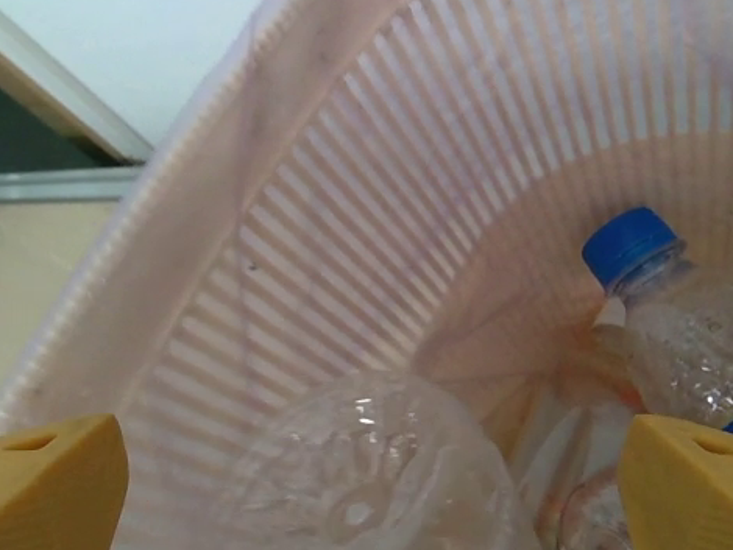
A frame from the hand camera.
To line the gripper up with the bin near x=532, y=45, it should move 4.1cm right and 4.2cm up.
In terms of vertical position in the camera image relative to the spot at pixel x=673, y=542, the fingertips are further up.
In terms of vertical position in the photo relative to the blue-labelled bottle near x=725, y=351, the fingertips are further down.
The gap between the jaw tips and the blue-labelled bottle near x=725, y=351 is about 14.0cm.
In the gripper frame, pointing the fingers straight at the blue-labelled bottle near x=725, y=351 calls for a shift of 10.7cm right and 4.5cm down.
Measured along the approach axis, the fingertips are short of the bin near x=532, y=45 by 9.5cm.
